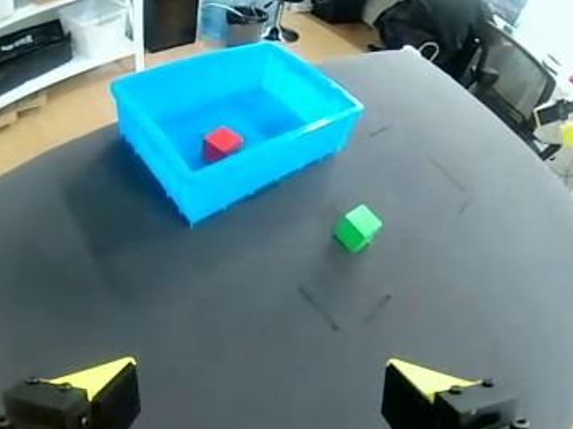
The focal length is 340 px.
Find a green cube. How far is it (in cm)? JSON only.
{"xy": [356, 229], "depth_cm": 30.7}
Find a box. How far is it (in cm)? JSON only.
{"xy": [214, 183], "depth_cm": 28.0}
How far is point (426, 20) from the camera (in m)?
1.33
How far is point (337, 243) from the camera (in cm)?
32.8
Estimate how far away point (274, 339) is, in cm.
26.6
